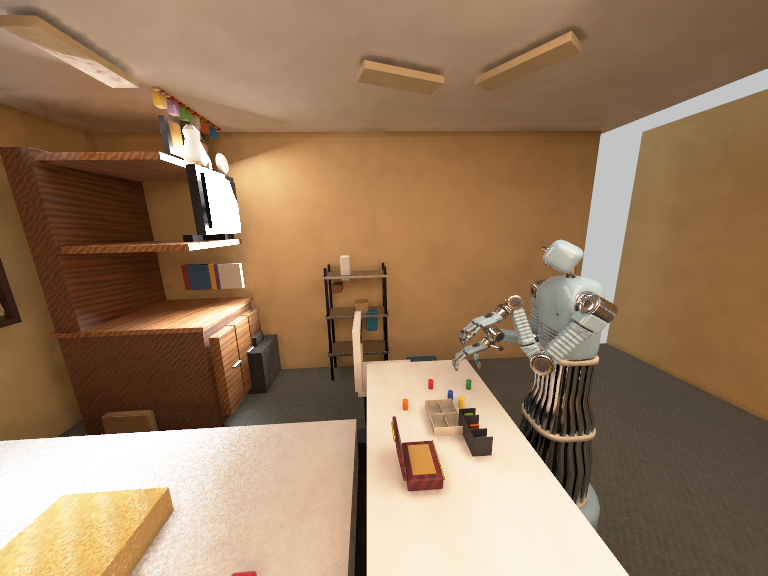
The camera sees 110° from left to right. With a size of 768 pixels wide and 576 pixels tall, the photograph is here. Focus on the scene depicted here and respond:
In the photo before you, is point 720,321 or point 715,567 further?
point 720,321

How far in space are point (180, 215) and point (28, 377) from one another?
1.72m

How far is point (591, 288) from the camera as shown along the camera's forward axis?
1170 mm

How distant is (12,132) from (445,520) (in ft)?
12.22

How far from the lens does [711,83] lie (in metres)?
1.92

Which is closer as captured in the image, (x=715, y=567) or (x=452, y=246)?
(x=715, y=567)

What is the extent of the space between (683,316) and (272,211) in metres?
4.42

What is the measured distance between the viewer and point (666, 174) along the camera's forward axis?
2922 millimetres

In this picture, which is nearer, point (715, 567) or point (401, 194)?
point (715, 567)

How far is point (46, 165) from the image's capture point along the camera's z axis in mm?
1862

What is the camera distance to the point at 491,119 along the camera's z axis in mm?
2492

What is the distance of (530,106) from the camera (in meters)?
2.23

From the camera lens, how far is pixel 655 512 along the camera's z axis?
1561mm

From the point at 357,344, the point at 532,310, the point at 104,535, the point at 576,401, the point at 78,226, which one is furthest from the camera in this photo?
the point at 78,226

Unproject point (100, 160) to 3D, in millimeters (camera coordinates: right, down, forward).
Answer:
(-1917, -862, 1831)

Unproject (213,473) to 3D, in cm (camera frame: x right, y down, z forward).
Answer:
(-80.7, 87.9, 128.2)

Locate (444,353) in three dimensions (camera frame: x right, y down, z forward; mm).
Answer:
(744, 806, 3331)

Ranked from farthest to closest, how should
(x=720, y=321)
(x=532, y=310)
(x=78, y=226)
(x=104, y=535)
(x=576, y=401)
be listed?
1. (x=720, y=321)
2. (x=78, y=226)
3. (x=532, y=310)
4. (x=576, y=401)
5. (x=104, y=535)

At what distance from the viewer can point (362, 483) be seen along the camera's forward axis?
1540 mm

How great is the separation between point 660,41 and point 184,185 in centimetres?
374.5

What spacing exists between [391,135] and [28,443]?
339.7cm

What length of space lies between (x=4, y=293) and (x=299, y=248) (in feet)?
6.83

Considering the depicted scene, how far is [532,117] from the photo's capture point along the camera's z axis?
246.7 centimetres
